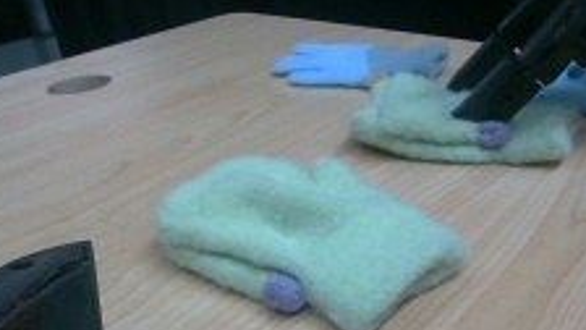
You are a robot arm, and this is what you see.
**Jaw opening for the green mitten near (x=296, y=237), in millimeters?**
106

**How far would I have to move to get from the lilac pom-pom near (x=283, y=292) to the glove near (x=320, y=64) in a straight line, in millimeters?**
278

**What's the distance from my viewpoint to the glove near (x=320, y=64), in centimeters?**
42.9

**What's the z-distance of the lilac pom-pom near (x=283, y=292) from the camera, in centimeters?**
19.8

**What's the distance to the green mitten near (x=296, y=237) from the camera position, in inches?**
8.3

